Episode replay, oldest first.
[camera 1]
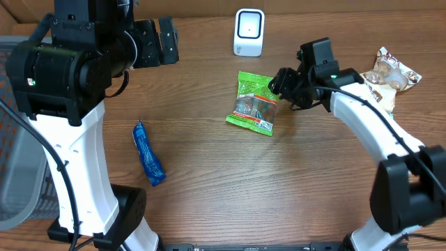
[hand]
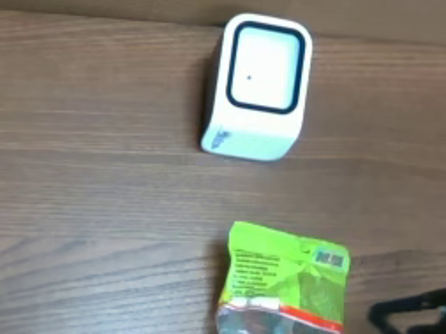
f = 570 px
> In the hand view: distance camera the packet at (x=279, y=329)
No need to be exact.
Estimated at 54 centimetres.
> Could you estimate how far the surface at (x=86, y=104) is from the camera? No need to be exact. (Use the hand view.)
That's 59 centimetres.
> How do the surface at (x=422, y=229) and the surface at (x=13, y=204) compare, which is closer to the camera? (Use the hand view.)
The surface at (x=13, y=204) is closest.
